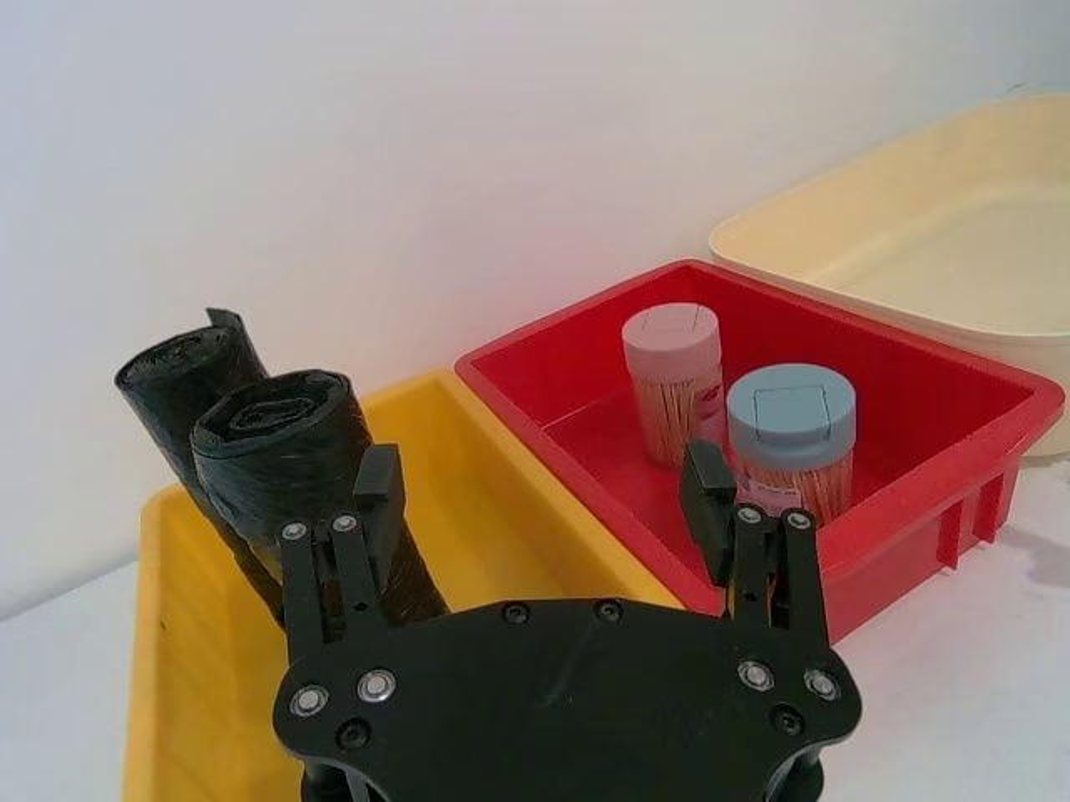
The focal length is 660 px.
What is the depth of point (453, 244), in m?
0.445
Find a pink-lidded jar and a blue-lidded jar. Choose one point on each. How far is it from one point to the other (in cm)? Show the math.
Pink-lidded jar: pixel (672, 358), depth ≈ 34.7 cm
Blue-lidded jar: pixel (789, 411), depth ≈ 28.8 cm
Offset across the image ≈ 4.8 cm
Depth offset = 34.7 - 28.8 = 5.9 cm
Straight-line distance = sqrt(offset across the image^2 + depth offset^2) = sqrt(4.8^2 + 5.9^2) = 7.6 cm
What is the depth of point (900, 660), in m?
0.273
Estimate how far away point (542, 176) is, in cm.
46.2
